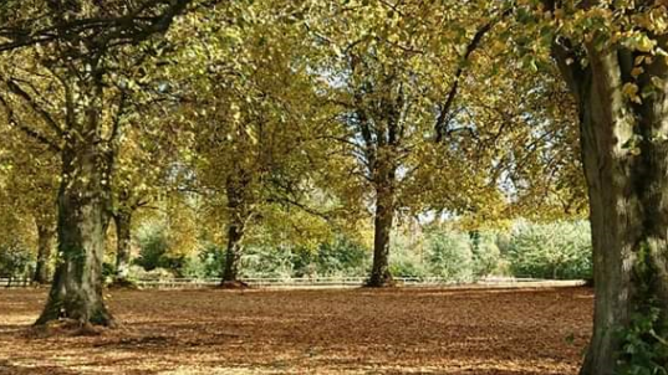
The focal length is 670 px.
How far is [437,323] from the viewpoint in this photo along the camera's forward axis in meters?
16.6

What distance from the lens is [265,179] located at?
2596cm

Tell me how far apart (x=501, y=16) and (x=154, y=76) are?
7861 millimetres

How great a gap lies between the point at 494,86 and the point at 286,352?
8.78m

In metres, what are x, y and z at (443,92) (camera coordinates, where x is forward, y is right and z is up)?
(18.60, 3.11, 2.67)

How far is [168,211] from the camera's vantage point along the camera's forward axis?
35.6 m

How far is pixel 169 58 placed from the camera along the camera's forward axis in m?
10.8

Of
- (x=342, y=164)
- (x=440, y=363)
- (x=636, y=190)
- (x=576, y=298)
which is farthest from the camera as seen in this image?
(x=342, y=164)

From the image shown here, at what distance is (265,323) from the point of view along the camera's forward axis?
17412 millimetres

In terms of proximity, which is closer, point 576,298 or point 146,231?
point 576,298

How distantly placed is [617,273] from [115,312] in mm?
16537

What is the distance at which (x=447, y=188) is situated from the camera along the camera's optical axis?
875 inches

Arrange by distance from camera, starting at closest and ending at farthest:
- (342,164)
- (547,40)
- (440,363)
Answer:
(547,40), (440,363), (342,164)

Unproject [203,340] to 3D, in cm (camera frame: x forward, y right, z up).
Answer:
(1433, -268, -321)

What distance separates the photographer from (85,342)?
13974 millimetres

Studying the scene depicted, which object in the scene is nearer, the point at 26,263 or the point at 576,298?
the point at 576,298

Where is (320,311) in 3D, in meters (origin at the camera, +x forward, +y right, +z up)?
(20.48, -0.36, -3.76)

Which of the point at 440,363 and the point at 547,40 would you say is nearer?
the point at 547,40

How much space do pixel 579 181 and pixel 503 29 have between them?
48.1ft

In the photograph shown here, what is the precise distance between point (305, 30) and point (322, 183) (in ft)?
58.2

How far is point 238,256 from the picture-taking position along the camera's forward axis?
36.8 metres

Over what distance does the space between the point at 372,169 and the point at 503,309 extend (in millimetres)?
9400

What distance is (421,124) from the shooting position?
87.6 ft
